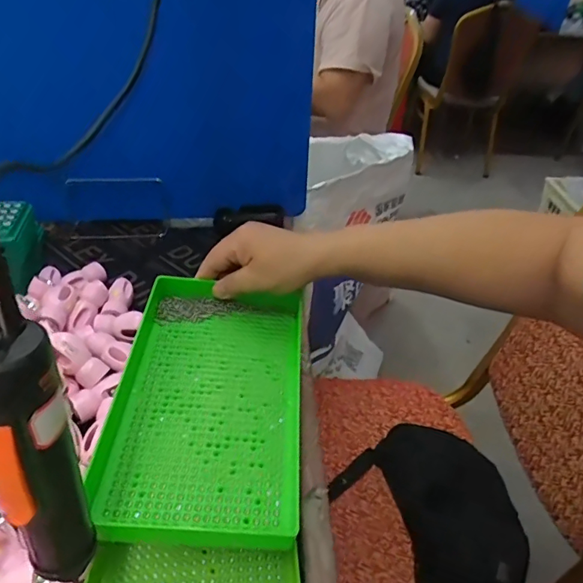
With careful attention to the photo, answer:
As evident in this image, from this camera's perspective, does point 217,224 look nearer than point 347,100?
Yes

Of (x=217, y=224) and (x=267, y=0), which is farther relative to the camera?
(x=217, y=224)

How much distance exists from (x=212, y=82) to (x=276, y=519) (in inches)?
25.99

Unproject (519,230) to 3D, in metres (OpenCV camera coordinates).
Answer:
(0.194, -0.052, 0.403)

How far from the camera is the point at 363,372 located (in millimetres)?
1457

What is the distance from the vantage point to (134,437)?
375 mm

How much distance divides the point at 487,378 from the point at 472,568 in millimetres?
342

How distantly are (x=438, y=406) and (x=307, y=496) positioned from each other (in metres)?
0.525

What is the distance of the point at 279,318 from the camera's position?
487mm

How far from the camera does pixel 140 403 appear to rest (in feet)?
1.307

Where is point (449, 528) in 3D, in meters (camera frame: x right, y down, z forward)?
(0.221, 0.331, 0.660)

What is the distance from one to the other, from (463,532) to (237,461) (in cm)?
44.5

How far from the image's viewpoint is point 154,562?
1.173ft

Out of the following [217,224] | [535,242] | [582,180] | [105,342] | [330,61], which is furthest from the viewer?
[582,180]

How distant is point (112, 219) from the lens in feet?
2.540

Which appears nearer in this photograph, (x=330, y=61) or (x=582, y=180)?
(x=330, y=61)

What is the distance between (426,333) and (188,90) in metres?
1.047

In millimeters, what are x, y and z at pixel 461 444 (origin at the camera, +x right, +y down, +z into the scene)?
(267, 241, 742)

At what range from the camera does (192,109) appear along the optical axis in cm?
80.1

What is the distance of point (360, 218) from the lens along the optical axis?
941mm

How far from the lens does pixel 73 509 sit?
251 millimetres

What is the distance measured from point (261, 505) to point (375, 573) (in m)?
0.380

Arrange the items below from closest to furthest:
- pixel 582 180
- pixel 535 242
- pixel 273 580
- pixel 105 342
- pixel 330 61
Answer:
pixel 273 580
pixel 535 242
pixel 105 342
pixel 330 61
pixel 582 180
